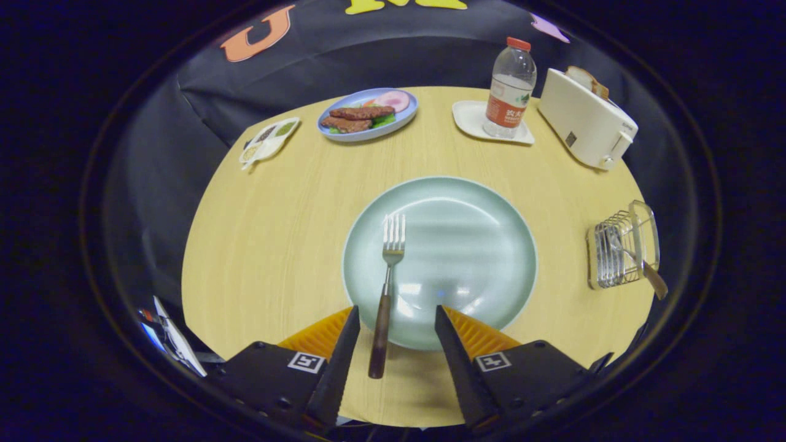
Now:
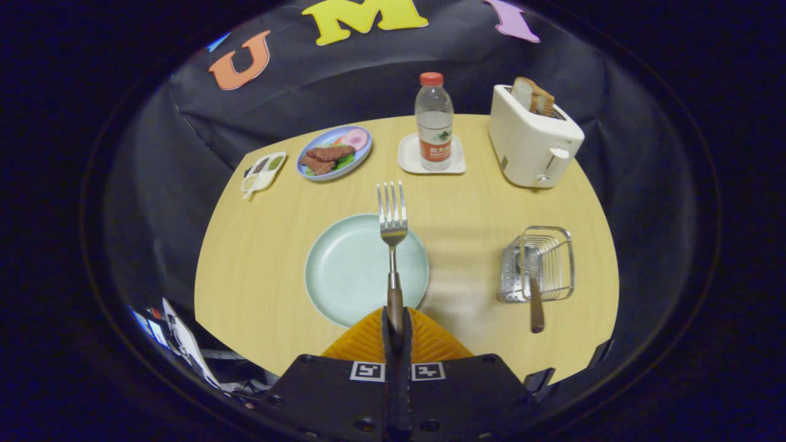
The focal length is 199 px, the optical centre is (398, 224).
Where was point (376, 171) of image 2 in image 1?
[427, 134]
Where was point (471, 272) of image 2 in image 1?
[564, 256]
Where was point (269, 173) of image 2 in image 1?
[277, 139]
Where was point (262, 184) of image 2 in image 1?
[267, 152]
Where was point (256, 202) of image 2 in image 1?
[259, 173]
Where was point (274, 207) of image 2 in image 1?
[284, 177]
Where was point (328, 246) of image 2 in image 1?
[376, 224]
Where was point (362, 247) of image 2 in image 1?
[432, 225]
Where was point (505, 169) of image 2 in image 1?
[572, 146]
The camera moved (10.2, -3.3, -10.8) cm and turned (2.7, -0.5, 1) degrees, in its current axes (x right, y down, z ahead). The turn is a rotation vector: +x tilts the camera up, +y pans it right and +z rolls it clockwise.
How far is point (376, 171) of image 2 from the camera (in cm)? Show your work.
Match in image 1: (427, 134)
Lens distortion: too large to triangulate
Depth by eye ≈ 42.5 cm
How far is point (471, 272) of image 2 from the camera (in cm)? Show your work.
Match in image 1: (564, 256)
Lens distortion: too large to triangulate
Depth by eye ≈ 28.6 cm
